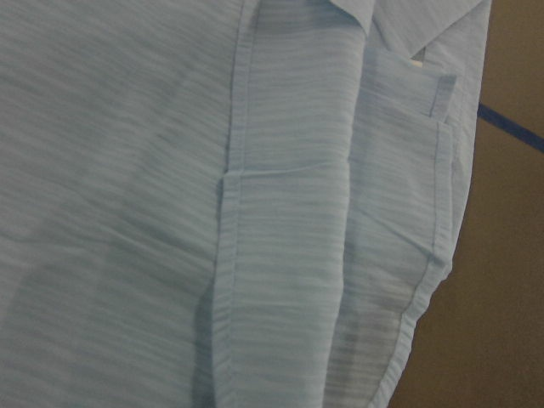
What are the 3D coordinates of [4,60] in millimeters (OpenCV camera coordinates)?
(-111, -59, 162)

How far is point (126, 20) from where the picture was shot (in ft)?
0.596

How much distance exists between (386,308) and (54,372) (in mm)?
135

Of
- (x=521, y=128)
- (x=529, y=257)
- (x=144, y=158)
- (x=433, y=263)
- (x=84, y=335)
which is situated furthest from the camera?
(x=521, y=128)

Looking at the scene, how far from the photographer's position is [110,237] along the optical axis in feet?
0.507

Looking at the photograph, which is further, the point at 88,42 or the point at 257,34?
the point at 257,34

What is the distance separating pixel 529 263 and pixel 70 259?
0.224 metres

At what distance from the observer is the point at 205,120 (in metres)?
0.179

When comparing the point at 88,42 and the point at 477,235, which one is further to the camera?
the point at 477,235

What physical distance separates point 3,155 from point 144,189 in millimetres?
54

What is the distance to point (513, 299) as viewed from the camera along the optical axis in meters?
0.202

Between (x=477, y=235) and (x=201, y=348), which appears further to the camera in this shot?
(x=477, y=235)

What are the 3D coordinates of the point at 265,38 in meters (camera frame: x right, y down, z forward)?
(-0.004, -0.083, 0.198)

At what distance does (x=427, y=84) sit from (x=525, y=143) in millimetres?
75

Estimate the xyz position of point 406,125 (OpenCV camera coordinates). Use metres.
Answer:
(0.071, -0.041, 0.209)

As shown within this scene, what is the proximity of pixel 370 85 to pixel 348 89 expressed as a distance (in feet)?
0.076

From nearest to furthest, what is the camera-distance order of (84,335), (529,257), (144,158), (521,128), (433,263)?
(84,335) → (144,158) → (433,263) → (529,257) → (521,128)

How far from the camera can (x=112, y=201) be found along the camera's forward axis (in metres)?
0.158

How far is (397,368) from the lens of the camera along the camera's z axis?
173 millimetres

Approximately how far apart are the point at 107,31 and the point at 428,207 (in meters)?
0.174

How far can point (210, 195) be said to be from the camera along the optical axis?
0.558 ft

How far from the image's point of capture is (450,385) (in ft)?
0.591

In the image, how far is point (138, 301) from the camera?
0.496ft
